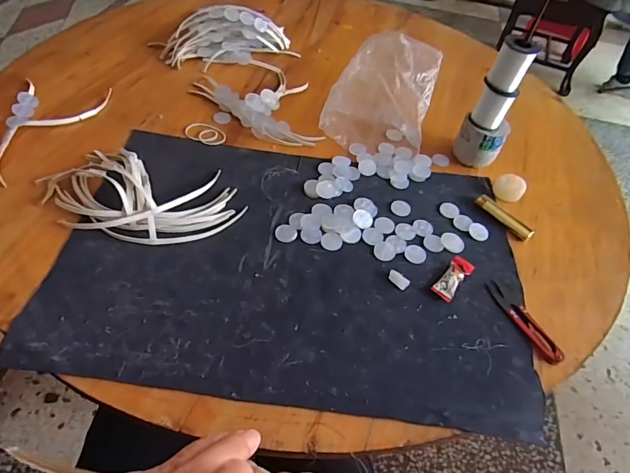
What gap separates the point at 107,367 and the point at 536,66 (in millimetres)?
2428

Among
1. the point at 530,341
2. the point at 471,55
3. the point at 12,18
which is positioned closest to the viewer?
the point at 530,341

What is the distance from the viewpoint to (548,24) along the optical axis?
2.26 m

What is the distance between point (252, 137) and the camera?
62.5 cm

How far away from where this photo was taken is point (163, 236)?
0.48 metres

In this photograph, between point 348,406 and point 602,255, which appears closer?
point 348,406

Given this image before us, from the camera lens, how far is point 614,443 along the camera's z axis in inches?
43.28

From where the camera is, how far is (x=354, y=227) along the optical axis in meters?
0.52

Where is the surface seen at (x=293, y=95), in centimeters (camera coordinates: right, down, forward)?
(-3.5, -22.8, 69.5)

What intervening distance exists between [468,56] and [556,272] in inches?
19.93

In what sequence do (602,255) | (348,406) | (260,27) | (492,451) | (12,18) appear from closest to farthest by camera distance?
(348,406) < (602,255) < (260,27) < (492,451) < (12,18)

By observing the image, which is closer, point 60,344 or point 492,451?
point 60,344

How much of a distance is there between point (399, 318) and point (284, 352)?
0.418ft

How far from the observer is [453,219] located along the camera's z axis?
0.55 meters

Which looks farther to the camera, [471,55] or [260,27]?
[471,55]

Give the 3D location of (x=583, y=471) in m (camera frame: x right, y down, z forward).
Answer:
(0.650, 0.569, 1.038)

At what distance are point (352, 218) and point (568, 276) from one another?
0.27 m

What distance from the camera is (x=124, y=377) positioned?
38.6 centimetres

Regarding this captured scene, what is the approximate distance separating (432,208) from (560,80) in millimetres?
2037

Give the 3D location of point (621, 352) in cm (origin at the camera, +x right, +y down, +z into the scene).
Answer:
(89.8, 33.9, 125.9)

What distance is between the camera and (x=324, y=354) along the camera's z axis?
0.41 meters

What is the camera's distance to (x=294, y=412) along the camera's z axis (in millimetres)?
381

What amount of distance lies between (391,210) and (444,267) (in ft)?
0.33
